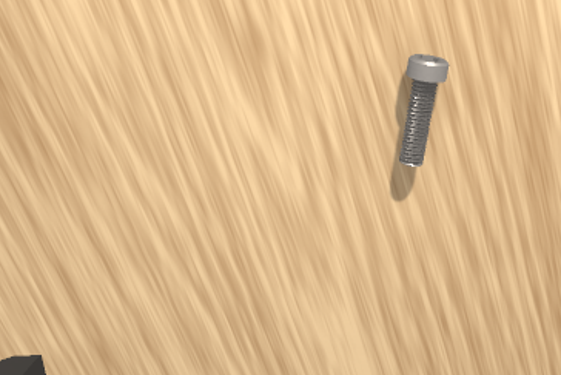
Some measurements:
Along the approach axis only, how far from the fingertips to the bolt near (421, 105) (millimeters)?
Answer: ~64 mm.
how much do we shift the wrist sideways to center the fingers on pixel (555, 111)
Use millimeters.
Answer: 40 mm to the right.
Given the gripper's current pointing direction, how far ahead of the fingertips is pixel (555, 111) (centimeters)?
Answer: ~7.1 cm.
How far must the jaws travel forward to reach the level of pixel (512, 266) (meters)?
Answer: ~0.071 m.
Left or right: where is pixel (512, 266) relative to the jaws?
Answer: Right.
